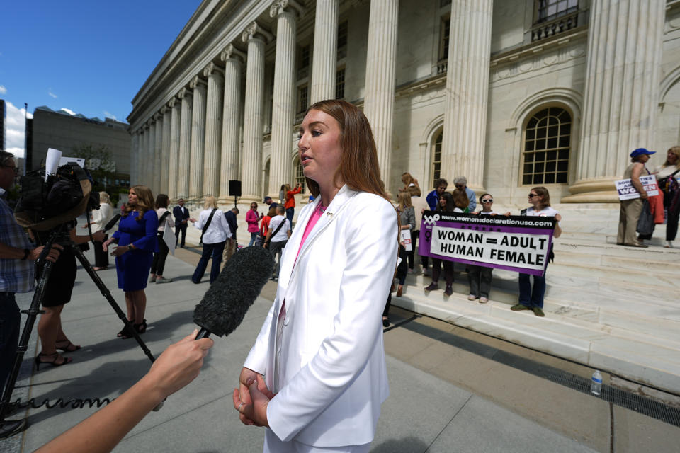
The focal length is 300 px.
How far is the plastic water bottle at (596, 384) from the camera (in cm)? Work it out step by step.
Endpoints: (597, 370), (595, 395)
Actual size ≈ 26.2 cm
Apparent size = √((597 - 595)² + (395 - 370)²) = 25 px
Distance from the camera = focal length · actual size / apparent size = 300 · 26.2 / 25 = 314.4 cm
